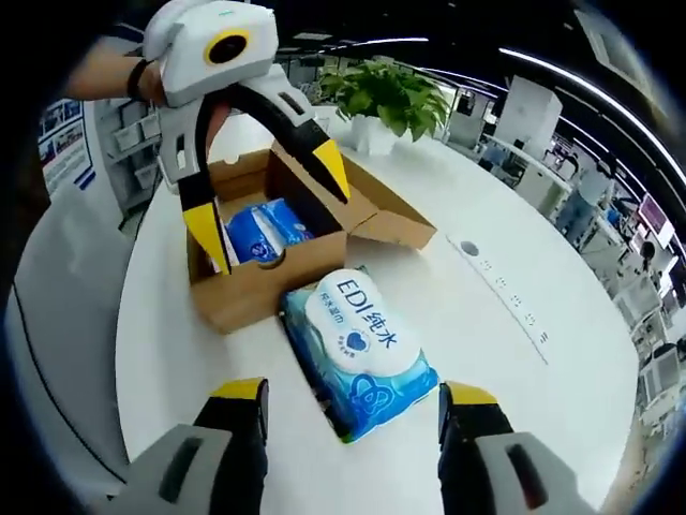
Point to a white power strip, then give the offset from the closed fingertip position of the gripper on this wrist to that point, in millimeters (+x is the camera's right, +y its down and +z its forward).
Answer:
(505, 284), offset (254, -42, 203)

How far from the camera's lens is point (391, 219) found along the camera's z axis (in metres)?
0.22

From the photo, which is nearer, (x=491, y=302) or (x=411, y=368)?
(x=411, y=368)

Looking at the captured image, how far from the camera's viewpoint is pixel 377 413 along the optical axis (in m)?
0.15

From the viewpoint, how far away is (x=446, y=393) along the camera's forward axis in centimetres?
9.4

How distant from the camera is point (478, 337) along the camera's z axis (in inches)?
10.14

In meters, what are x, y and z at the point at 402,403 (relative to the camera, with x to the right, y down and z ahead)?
(0.039, 0.100, 0.156)

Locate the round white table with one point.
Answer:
(536, 397)

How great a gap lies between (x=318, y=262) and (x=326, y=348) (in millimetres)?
91

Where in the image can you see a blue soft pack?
[261,232]

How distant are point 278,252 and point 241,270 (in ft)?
0.20

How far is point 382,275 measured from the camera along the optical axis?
1.003 feet

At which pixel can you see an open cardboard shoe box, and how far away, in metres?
(263, 288), 0.201 metres

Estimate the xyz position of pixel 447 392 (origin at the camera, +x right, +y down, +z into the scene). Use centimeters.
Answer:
(4.7, 5.7, 9.4)

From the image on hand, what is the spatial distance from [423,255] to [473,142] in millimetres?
3544

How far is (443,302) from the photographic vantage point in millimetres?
289

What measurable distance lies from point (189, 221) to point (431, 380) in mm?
216

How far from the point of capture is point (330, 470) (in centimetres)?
14.6

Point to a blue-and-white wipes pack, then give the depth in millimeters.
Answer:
(359, 349), 162 millimeters

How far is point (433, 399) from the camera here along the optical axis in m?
0.20

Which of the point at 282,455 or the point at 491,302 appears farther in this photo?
the point at 491,302

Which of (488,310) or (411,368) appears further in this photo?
(488,310)

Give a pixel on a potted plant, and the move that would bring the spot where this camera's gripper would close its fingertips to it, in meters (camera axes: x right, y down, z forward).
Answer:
[391,97], offset (0.091, -0.532, 0.324)
